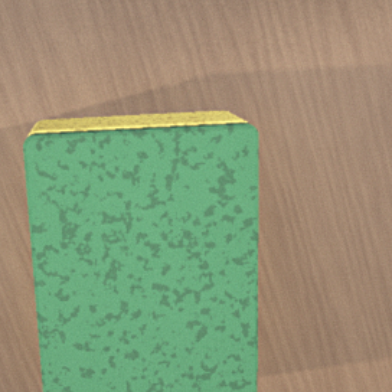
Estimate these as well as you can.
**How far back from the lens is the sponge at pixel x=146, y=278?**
15.4 centimeters

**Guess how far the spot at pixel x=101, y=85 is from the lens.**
16.8 centimeters

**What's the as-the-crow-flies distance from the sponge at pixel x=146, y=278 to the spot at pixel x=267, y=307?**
5.8 centimeters

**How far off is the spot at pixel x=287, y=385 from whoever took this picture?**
20.6 centimeters

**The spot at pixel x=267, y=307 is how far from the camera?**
19.7 centimeters

